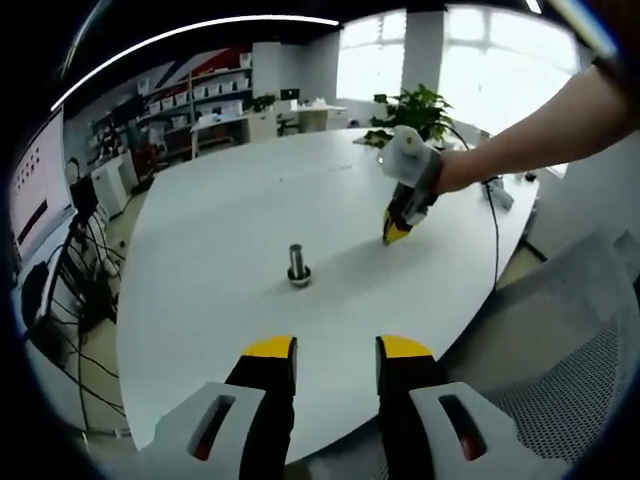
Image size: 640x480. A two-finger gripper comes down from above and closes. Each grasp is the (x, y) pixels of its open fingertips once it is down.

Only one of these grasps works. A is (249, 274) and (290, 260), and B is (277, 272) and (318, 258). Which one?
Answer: B

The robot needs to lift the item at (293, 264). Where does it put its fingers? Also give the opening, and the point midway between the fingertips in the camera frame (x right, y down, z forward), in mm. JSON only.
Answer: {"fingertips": [[284, 267], [310, 262]], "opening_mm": 40, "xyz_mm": [-51, 30, 301]}

